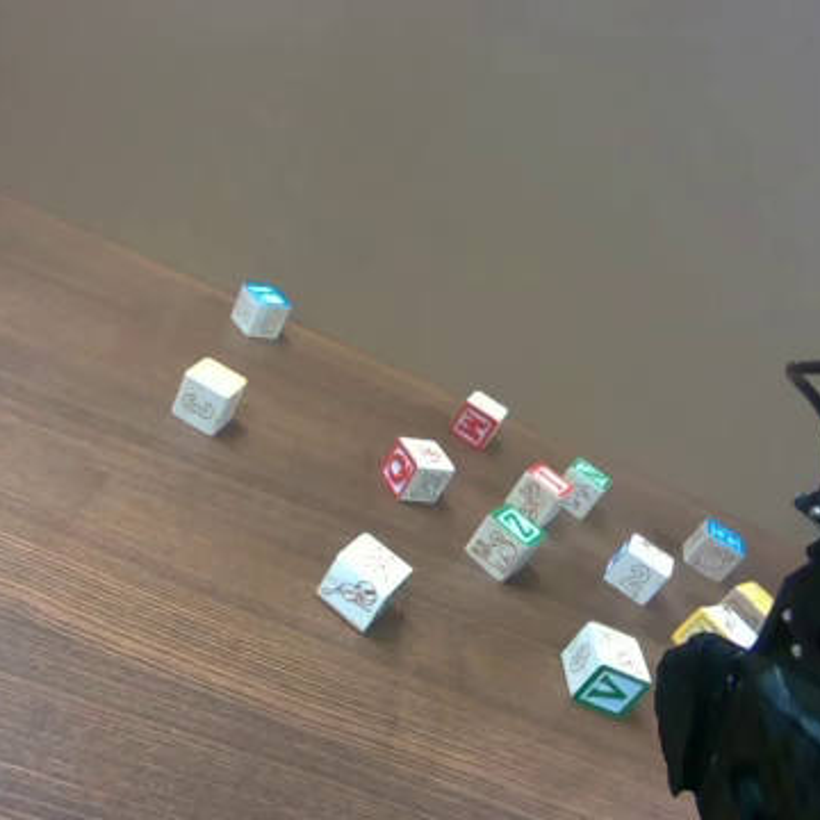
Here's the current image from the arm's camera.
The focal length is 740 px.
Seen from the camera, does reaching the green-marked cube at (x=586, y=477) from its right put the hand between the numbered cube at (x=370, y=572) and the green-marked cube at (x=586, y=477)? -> No.
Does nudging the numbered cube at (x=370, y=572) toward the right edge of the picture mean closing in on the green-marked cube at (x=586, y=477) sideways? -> Yes.
